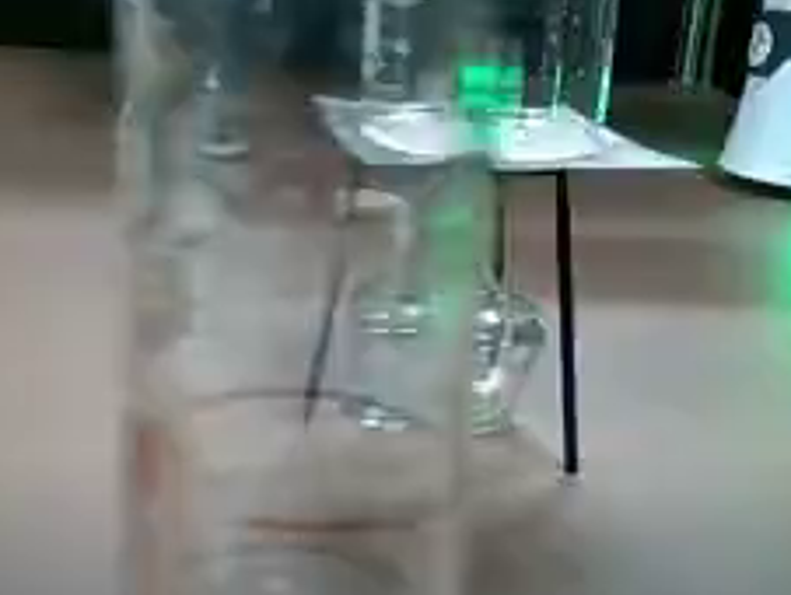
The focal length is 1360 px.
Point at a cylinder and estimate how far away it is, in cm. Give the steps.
Pixel: (292, 439)
Edge pixels: (128, 410), (464, 432)
Span in the image = √((464 − 128)² + (432 − 410)²) = 337 px
True span ≈ 3.0 cm
Distance from the camera = focal length × true span ÷ span in the image = 1360 × 3.0 ÷ 337 = 12.1 cm
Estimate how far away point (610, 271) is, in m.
0.87
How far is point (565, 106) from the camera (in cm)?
56.1
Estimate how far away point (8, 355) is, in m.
0.65
